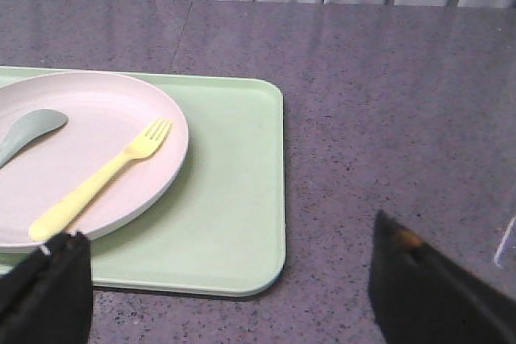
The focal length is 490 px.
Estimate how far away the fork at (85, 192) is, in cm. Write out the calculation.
True size ≈ 15.8 cm
Edges: (32, 238), (170, 122)
Size in the image = √((170 − 32)² + (238 − 122)²) = 180 px
Depth = focal length × true size / size in the image = 490 × 15.8 / 180 = 43.0 cm
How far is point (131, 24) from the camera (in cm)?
67.3
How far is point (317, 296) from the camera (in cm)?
33.7
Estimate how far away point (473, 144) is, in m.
0.464
